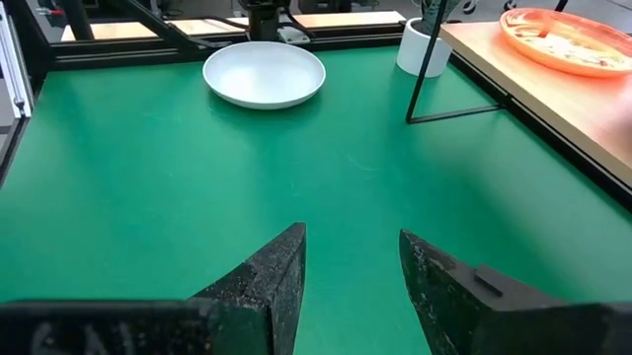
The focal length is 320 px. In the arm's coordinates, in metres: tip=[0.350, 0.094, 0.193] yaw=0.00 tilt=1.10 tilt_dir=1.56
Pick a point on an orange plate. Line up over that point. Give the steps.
Orange plate: at (569, 42)
Going straight down, the gripper lands: below the image
Offset right in the image: about 0.282 m
Offset up in the image: about 0.306 m
Image right, in the arm's axes = (cos(yaw), sin(yaw)) = (cos(0.00), sin(0.00)) = (1.000, 0.000)
Image up, in the arm's axes = (-sin(yaw), cos(yaw)) = (0.000, 1.000)
Move = offset right * image right + offset up * image up = 0.282 * (1.000, 0.000) + 0.306 * (0.000, 1.000) = (0.282, 0.306) m
Target = tip + move = (0.350, 0.094) + (0.282, 0.306) = (0.632, 0.400) m
Distance to move = sqrt(0.282^2 + 0.306^2) = 0.416 m
Lined up to begin with (within 0.02 m)? 0.416 >= 0.02, so no
